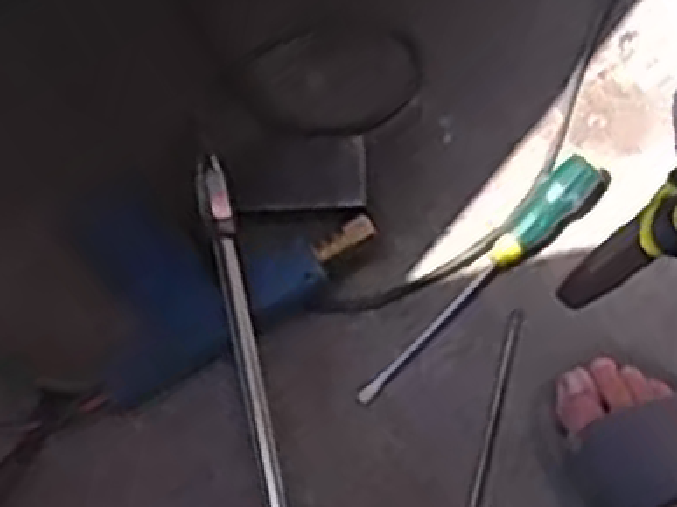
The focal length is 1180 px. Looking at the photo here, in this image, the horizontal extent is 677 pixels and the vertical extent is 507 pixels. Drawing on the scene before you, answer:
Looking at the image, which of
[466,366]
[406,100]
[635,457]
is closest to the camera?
[635,457]

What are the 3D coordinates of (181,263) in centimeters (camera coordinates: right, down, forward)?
(-10.6, 0.8, 83.9)

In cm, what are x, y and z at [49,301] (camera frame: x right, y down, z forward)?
(-19.6, 3.5, 85.1)

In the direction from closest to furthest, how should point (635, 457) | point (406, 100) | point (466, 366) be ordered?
1. point (635, 457)
2. point (466, 366)
3. point (406, 100)

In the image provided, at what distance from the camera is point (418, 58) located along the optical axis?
2.994ft

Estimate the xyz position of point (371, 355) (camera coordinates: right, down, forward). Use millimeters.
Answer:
(23, 71, 822)

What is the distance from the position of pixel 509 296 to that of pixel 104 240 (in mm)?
286

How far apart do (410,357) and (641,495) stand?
7.57 inches

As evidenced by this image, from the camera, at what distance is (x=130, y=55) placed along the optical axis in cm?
89.9

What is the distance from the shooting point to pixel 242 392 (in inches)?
31.50

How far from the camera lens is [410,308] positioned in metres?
0.833

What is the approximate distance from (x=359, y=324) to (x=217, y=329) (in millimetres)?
96

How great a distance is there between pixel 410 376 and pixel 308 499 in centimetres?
10.8

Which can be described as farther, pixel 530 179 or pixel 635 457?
pixel 530 179

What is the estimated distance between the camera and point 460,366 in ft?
2.663

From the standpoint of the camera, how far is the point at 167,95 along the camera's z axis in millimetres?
883

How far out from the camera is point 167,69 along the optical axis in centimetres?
89.6

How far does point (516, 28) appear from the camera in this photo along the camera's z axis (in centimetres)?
91.4

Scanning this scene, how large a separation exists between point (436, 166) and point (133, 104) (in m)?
0.220

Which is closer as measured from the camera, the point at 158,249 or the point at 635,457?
the point at 635,457

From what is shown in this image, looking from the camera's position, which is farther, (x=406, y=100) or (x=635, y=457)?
(x=406, y=100)

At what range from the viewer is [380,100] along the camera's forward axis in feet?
2.934
